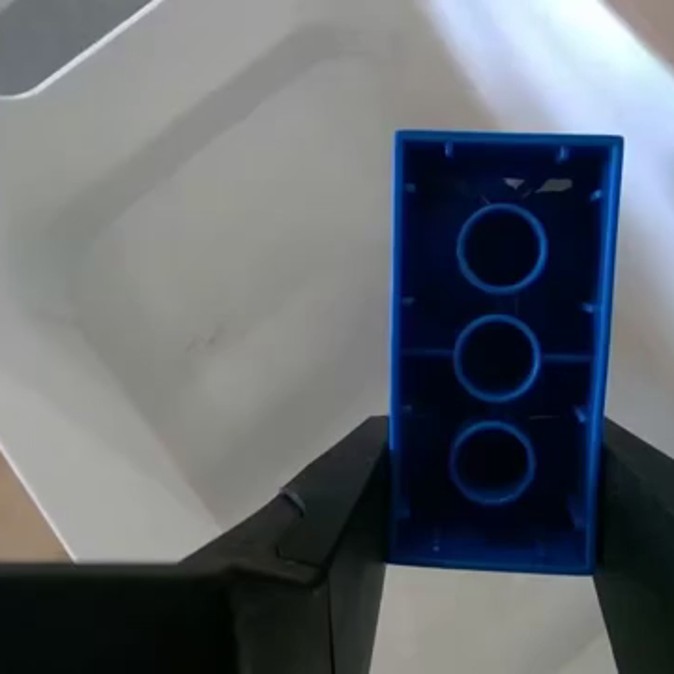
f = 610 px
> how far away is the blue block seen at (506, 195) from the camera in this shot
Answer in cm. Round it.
~9 centimeters
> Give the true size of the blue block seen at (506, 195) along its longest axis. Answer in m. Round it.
~0.06 meters
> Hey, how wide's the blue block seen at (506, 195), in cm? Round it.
~3 centimeters
